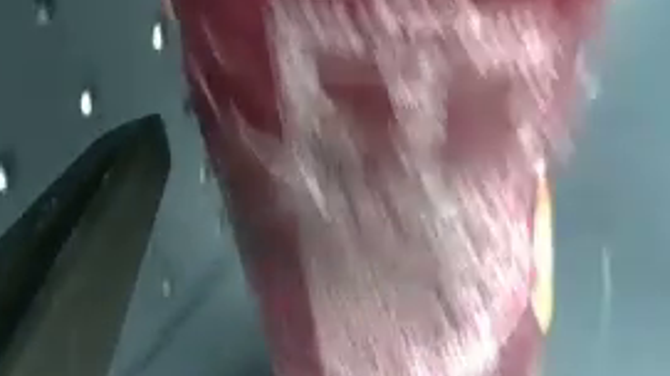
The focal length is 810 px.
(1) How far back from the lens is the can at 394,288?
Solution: Looks like 0.123 m.
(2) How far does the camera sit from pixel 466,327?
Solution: The camera is 0.131 m from pixel 466,327.
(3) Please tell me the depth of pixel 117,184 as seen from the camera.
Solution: It's roughly 0.108 m from the lens.
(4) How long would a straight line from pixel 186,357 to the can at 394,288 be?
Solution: 0.136 m
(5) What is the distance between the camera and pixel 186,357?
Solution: 0.244 m or so.
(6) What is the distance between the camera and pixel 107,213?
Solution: It's 0.104 m away.
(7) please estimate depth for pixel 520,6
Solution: Looks like 0.087 m.
